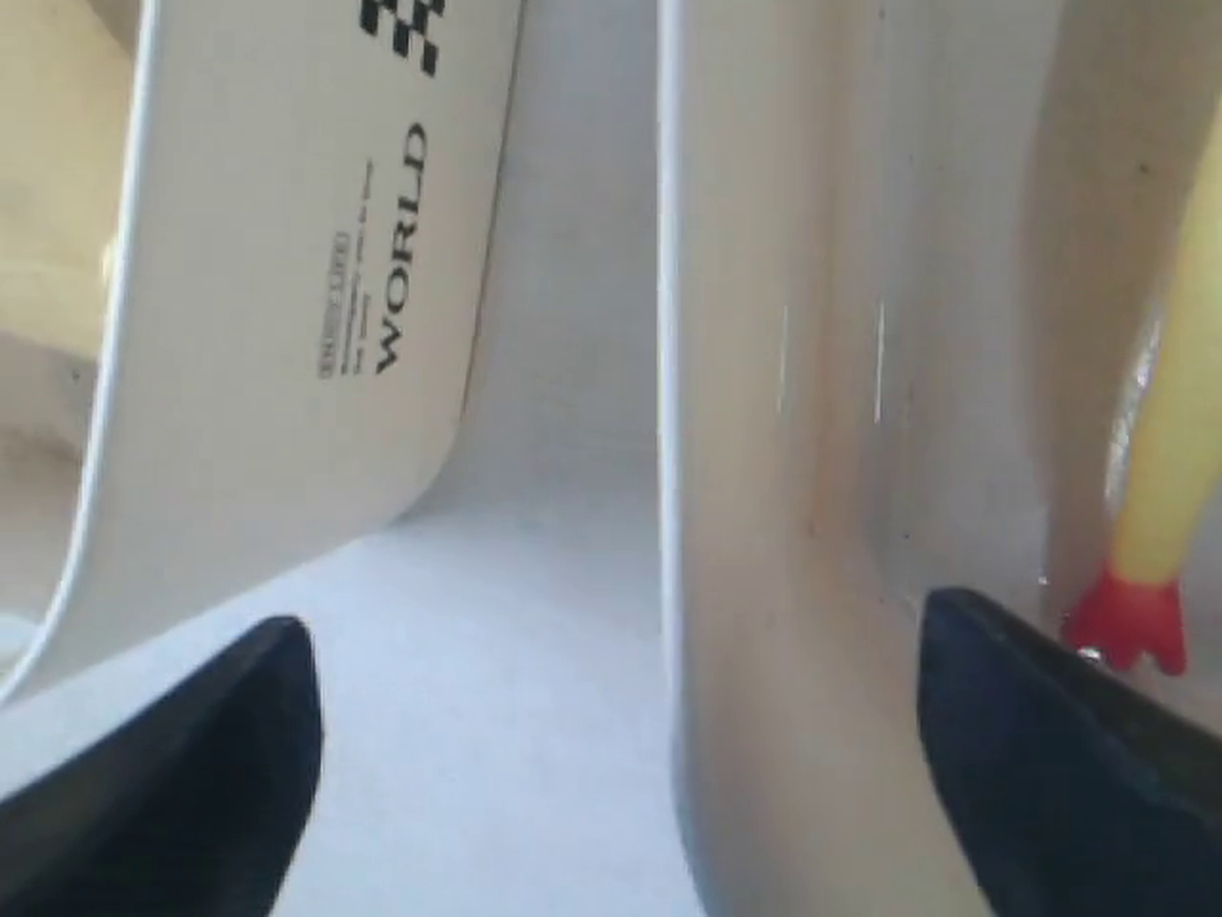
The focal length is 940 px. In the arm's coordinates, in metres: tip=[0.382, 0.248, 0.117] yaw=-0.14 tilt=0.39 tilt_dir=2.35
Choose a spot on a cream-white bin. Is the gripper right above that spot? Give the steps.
Cream-white bin: pixel (923, 195)
Where the gripper would land: (769, 485)
Offset right in the picture ≈ 0.035 m
Offset up in the picture ≈ 0.077 m
Picture right, in the arm's axes = (cos(yaw), sin(yaw)) = (cos(-0.14), sin(-0.14)) = (0.990, -0.140)
Picture up, in the arm's axes = (-sin(yaw), cos(yaw)) = (0.140, 0.990)
Move = offset right * picture right + offset up * picture up = 0.035 * (0.990, -0.140) + 0.077 * (0.140, 0.990) = (0.045, 0.071) m
New position = tip + move = (0.382, 0.248) + (0.045, 0.071) = (0.427, 0.319) m
Distance to move = sqrt(0.045^2 + 0.071^2) = 0.084 m
Lined up (within 0.02 m)? 0.084 >= 0.02, so no
